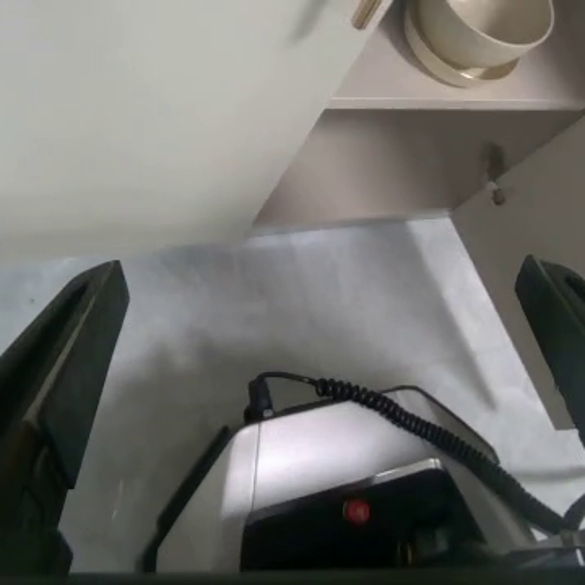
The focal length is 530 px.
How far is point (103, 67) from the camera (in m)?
0.362
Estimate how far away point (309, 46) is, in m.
0.392
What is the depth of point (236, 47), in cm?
37.5
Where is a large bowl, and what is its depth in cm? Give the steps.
Position in the image: (488, 41)
Endpoints: (423, 34), (550, 34)
Span in the image = 550 - 423 = 127 px
Actual span ≈ 13.1 cm
Depth = focal length × actual span / span in the image = 530 × 13.1 / 127 = 54.7 cm
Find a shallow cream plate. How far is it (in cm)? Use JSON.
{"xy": [459, 75], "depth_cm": 53.8}
